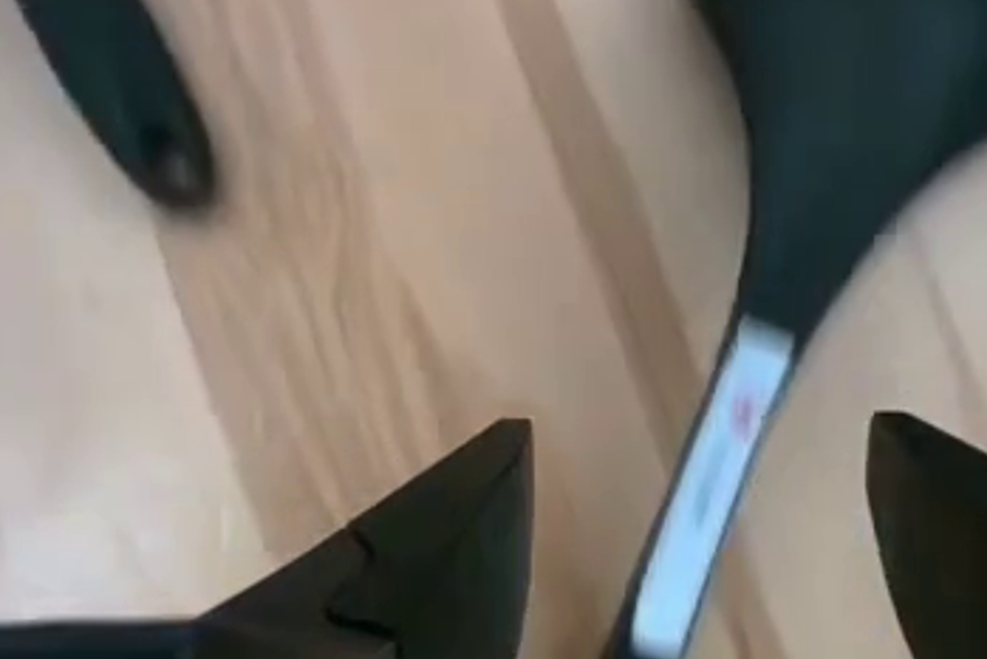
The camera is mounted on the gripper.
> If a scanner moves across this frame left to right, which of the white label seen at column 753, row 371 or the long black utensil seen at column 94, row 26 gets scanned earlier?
The long black utensil
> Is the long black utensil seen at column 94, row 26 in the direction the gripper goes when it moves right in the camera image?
No
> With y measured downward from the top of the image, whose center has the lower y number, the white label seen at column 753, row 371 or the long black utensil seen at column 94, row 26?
The long black utensil
